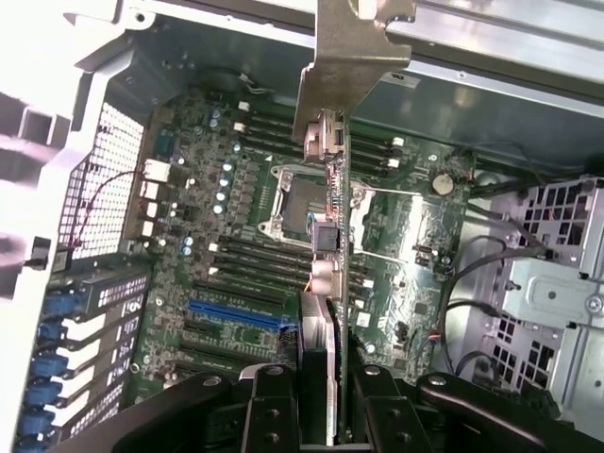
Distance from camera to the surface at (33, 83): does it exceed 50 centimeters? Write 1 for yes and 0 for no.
0
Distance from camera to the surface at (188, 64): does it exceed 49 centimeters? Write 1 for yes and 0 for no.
0
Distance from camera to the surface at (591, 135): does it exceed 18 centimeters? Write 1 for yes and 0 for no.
1
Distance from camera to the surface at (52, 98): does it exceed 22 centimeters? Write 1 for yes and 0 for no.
1
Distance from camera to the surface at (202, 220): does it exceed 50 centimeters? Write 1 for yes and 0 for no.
0
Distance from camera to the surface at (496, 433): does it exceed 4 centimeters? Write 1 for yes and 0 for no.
1
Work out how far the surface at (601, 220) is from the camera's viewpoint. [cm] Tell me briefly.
Roughly 29 centimeters.
